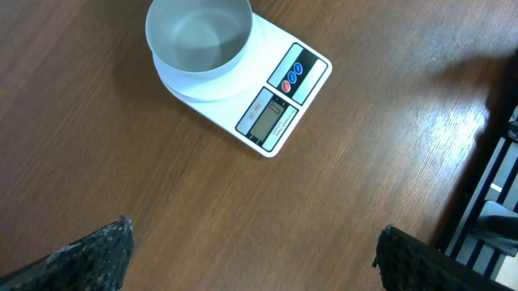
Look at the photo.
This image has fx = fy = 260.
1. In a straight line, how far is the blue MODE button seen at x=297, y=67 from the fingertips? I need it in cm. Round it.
29 cm.
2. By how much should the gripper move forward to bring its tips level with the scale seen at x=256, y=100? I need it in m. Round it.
0.26 m.
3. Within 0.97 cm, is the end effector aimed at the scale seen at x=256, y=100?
No.
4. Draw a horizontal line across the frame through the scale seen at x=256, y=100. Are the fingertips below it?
Yes.
